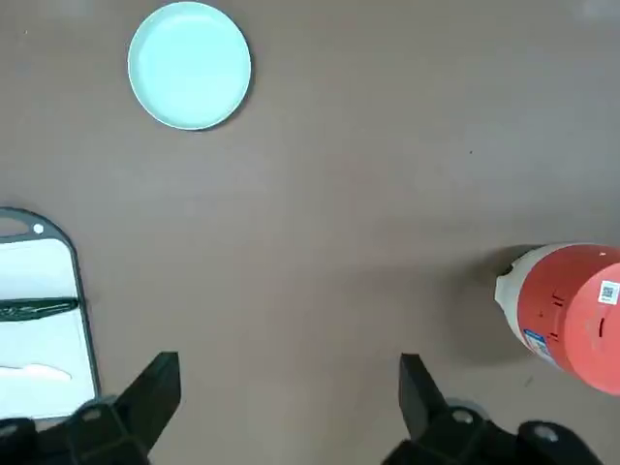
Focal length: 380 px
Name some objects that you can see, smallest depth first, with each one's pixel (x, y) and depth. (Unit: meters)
- red and white container: [561, 301]; 0.443 m
- light turquoise plate: [189, 63]; 0.569 m
- black and white cutting board: [47, 369]; 0.624 m
- white knife: [32, 371]; 0.625 m

